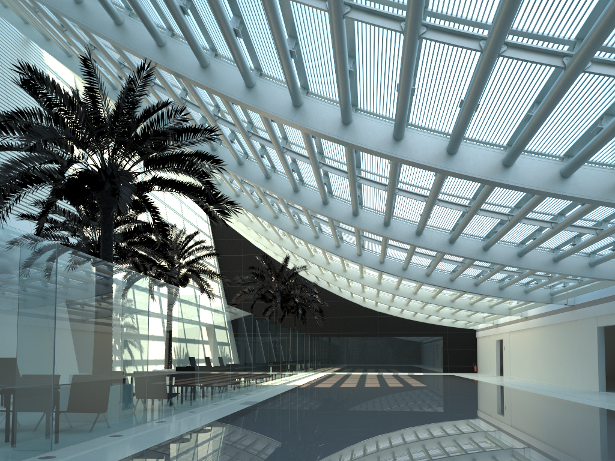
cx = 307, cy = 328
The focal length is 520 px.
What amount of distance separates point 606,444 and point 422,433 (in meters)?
2.62

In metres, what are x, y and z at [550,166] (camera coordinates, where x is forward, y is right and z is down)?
(8.80, 4.08, -2.71)

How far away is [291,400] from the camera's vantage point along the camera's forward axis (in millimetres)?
14749

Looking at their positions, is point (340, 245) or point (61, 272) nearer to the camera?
point (61, 272)

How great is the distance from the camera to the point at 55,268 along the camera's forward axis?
6.69 metres

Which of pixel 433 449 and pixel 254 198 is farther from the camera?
pixel 254 198

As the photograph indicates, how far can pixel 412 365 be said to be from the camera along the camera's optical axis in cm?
3795

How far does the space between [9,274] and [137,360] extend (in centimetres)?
345

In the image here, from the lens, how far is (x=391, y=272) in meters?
21.1

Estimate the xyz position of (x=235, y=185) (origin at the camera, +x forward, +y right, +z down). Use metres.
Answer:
(22.38, -3.09, -6.08)

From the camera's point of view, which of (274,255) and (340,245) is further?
(274,255)

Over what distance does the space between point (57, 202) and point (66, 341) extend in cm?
1475

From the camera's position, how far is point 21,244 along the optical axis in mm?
6045

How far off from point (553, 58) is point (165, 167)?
6.91 m

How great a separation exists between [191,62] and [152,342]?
5.23m

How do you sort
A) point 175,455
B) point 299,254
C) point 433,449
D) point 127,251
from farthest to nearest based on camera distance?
point 299,254 > point 127,251 > point 433,449 > point 175,455

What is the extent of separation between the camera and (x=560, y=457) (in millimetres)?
6537

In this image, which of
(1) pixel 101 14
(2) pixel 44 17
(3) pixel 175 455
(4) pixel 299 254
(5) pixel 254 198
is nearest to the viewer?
(3) pixel 175 455

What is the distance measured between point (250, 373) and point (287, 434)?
30.7 ft

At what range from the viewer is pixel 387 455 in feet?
21.7

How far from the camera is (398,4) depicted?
6.27 meters

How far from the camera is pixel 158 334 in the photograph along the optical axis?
9932 millimetres

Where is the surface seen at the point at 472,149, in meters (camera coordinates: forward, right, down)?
(8.97, 2.84, -3.06)
